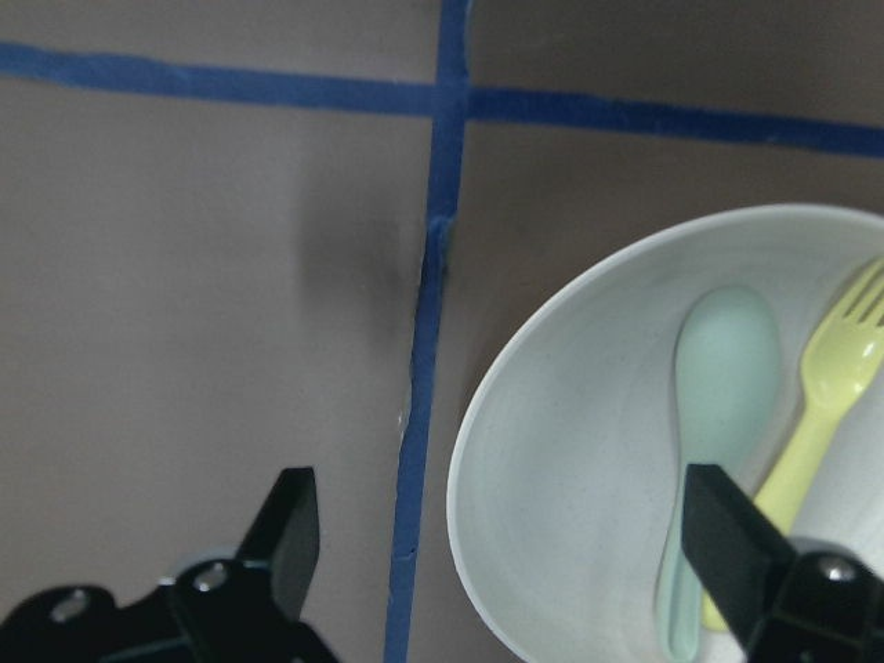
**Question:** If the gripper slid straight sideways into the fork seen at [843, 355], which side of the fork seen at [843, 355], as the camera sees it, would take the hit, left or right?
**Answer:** Left

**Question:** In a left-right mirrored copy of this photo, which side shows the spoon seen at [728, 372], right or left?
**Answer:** Left

